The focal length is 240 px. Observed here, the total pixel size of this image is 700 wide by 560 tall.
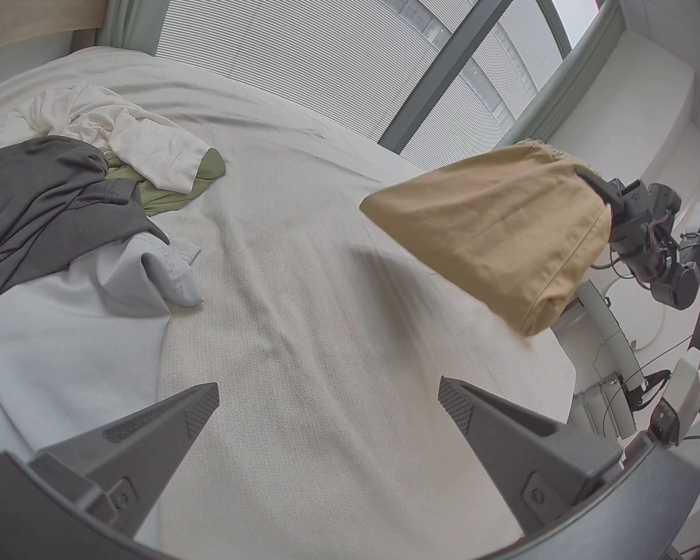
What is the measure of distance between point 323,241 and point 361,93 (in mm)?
1215

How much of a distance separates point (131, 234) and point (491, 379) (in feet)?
1.600

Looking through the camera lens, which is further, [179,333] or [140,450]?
[179,333]

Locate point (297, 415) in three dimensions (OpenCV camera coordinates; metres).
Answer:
(-0.037, 0.103, 0.161)

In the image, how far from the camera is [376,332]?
26.6cm

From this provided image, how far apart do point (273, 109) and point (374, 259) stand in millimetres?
629

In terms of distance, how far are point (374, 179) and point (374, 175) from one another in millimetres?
54

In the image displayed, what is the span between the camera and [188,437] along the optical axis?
0.062 metres

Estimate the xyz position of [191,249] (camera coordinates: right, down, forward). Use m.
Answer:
(-0.145, -0.027, 0.185)

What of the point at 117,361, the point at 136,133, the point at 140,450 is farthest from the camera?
the point at 136,133

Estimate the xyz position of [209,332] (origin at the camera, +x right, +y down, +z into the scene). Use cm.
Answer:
(-10.8, 4.2, 16.1)

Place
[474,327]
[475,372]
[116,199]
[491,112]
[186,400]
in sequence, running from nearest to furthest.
[186,400]
[116,199]
[475,372]
[474,327]
[491,112]

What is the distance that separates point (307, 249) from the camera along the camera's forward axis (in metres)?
0.284

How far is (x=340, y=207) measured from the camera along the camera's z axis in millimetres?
393

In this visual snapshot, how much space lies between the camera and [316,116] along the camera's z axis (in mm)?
865

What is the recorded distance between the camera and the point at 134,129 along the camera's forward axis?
176 millimetres

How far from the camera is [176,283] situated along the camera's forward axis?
0.141 meters

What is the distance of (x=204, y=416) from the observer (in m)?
0.075

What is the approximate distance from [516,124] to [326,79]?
1.359m

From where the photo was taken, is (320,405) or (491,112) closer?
(320,405)

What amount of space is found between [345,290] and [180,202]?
215mm

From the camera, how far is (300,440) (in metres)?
0.150
